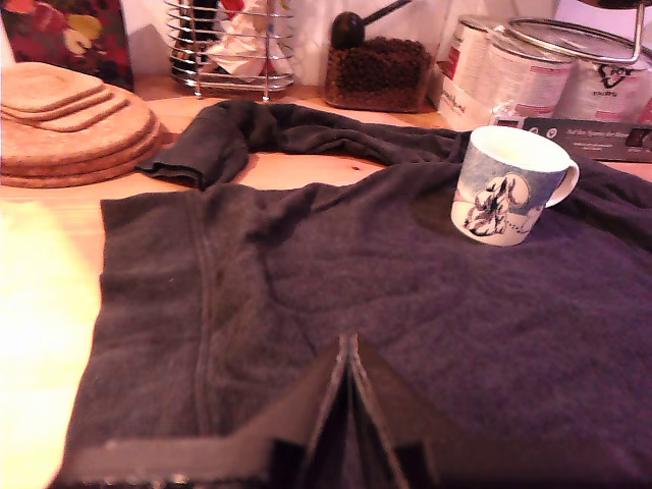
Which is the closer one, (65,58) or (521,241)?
(521,241)

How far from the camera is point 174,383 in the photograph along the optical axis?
25.6 centimetres

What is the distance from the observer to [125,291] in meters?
0.305

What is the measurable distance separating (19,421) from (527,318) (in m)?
0.321

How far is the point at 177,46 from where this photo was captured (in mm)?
585

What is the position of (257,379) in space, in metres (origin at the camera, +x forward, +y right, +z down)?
(0.263, -0.041, 0.075)

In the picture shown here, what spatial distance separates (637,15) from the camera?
1.729 ft

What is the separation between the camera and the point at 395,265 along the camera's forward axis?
0.364 meters

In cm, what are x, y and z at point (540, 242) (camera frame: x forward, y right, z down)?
(42.0, 19.2, -0.5)

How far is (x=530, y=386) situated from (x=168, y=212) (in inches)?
11.31

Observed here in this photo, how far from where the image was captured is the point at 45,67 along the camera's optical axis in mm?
459

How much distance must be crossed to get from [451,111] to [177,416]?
53.3 centimetres

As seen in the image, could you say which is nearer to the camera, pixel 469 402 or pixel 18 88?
pixel 469 402

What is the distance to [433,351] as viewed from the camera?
11.79 inches

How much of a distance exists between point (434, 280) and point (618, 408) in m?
0.141

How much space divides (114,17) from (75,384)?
1.349 feet

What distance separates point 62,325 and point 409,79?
52.0 centimetres

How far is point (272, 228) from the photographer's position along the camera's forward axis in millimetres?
371

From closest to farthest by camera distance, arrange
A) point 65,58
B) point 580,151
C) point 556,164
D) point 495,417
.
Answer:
1. point 495,417
2. point 556,164
3. point 65,58
4. point 580,151

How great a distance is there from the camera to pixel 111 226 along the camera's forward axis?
349 mm

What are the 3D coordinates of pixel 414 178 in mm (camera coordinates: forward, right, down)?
(454, 84, -69)

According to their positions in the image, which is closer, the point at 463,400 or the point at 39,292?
the point at 463,400

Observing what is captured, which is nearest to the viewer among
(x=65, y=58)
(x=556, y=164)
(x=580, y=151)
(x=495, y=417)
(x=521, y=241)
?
(x=495, y=417)
